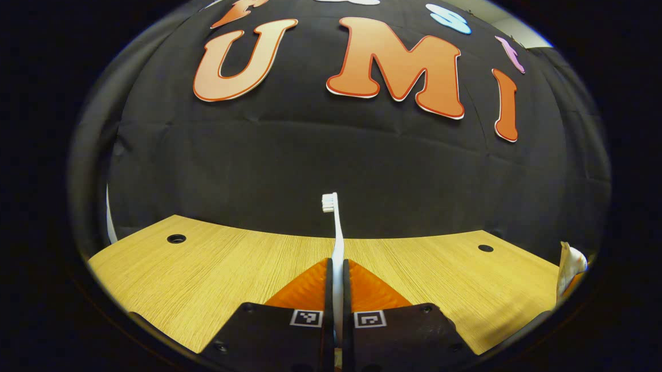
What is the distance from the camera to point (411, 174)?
17.65 inches

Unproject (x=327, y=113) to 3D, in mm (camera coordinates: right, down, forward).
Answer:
(-11, -194, 396)

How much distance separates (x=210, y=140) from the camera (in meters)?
0.400

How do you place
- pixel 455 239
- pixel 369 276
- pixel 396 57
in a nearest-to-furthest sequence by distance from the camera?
pixel 369 276
pixel 396 57
pixel 455 239

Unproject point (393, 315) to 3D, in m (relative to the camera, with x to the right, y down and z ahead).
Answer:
(0.028, 0.068, 0.060)

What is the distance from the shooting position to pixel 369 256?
39.1cm

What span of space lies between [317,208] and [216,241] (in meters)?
0.290

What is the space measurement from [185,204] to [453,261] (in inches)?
30.82

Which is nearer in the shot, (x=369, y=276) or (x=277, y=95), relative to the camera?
(x=369, y=276)

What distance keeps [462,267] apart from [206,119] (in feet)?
2.541

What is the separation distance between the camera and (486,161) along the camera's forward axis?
41.2 cm

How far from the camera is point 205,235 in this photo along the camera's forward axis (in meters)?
0.397

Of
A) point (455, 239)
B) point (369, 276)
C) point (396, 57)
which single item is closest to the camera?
point (369, 276)

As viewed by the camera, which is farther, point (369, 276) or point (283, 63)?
point (283, 63)

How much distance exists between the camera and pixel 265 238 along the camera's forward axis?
44.7cm

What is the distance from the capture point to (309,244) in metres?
0.444

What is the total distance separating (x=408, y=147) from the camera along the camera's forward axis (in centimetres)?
42.6

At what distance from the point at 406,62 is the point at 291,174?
17.95 inches

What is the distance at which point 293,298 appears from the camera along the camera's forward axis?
84mm

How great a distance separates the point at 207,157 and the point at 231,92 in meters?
0.209

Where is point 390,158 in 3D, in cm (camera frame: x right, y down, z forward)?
(14.9, -7.8, 43.3)

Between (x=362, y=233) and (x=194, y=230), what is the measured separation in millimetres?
496

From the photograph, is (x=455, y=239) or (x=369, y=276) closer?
(x=369, y=276)
